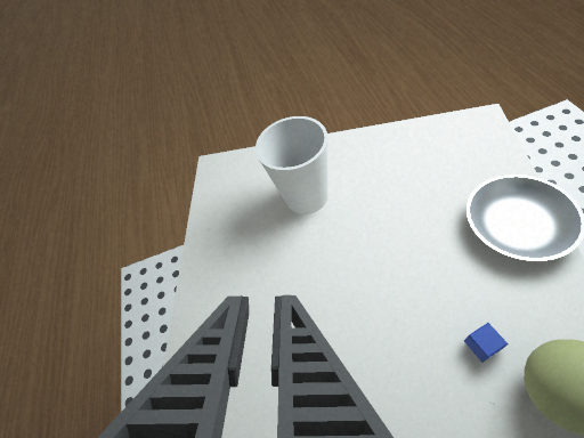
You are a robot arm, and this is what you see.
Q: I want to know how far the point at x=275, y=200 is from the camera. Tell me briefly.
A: Around 39.4 cm.
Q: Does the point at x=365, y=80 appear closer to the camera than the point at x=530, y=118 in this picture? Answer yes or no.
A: No
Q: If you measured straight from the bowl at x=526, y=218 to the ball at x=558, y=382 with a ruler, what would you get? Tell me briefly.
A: Approximately 15.6 cm.
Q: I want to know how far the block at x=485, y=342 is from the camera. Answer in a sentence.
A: It's roughly 25.5 cm from the lens.
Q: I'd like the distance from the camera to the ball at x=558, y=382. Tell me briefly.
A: About 20.8 cm.
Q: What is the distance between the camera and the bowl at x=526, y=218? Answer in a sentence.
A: The bowl at x=526, y=218 sits about 31.5 cm away.
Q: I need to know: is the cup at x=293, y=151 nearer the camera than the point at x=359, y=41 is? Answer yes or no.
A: Yes
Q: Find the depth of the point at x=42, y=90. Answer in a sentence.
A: The depth is 203.3 cm.
